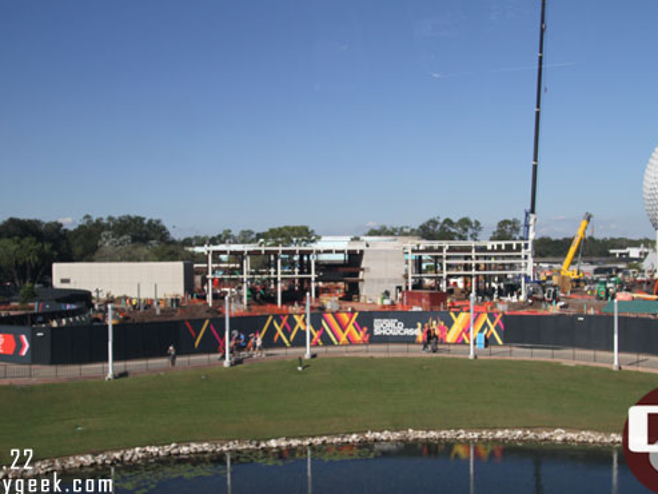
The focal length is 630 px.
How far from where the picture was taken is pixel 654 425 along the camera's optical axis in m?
24.2

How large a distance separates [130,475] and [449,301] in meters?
51.8

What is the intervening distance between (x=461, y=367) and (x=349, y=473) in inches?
553

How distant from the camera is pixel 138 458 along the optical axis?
24.0 metres

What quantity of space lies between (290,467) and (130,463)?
238 inches

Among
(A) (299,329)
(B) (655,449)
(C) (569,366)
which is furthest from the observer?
(A) (299,329)

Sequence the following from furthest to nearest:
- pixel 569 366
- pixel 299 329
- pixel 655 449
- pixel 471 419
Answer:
1. pixel 299 329
2. pixel 569 366
3. pixel 471 419
4. pixel 655 449

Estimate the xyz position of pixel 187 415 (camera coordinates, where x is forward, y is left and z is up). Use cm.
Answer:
(2797, 628, -751)

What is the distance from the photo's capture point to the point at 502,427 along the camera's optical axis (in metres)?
27.0

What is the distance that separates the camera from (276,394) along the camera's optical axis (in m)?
31.1

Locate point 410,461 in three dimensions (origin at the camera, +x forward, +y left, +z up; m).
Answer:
(23.84, -3.11, -8.18)

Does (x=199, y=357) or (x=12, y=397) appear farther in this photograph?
(x=199, y=357)

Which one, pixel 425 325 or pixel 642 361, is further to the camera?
pixel 425 325

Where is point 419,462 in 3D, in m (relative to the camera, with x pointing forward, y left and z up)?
(23.67, -3.44, -8.17)

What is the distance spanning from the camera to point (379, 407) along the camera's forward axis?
29.4m

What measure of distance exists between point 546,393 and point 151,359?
22.2 meters

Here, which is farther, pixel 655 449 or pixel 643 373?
pixel 643 373

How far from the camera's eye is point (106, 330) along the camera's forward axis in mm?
35916

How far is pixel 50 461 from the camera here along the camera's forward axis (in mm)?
23172

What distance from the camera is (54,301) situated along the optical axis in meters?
62.3

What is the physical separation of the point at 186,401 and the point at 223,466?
698 centimetres

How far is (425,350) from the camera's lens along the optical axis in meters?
39.3

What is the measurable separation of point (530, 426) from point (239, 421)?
41.5ft
